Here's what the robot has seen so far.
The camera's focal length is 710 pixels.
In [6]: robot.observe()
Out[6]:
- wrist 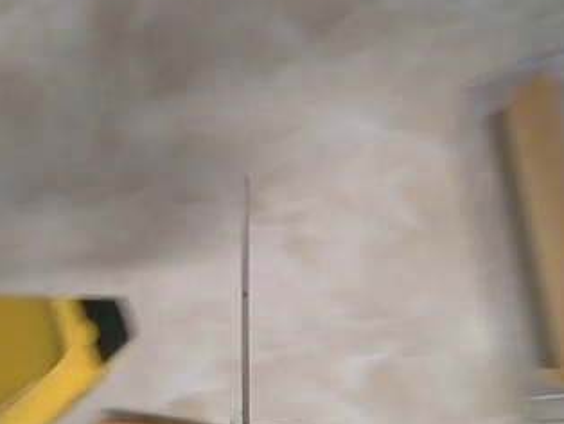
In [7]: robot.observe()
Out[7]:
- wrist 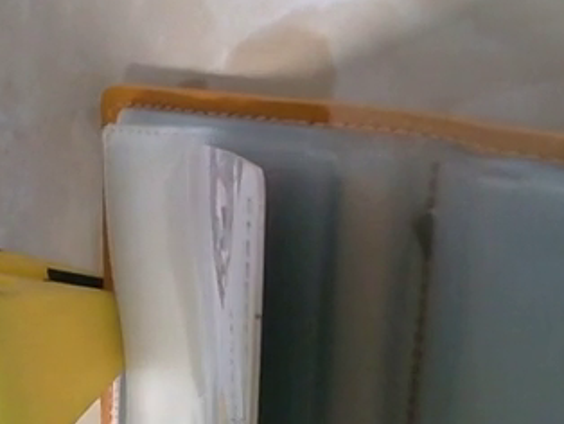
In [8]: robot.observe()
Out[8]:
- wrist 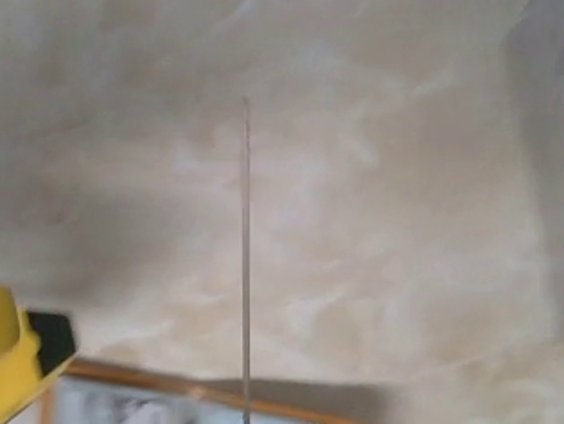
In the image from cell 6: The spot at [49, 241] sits 379 mm from the camera.
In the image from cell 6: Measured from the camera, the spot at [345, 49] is 294 mm away.
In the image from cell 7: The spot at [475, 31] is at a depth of 94 mm.
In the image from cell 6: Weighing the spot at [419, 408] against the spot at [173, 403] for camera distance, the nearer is the spot at [419, 408].
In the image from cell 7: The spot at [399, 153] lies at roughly 105 mm from the camera.
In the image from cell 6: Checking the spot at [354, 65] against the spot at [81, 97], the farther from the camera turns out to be the spot at [81, 97].
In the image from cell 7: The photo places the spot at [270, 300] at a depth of 124 mm.
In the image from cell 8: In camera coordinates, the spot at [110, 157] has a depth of 314 mm.
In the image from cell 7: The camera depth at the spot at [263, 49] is 122 mm.
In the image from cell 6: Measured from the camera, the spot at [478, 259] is 259 mm away.
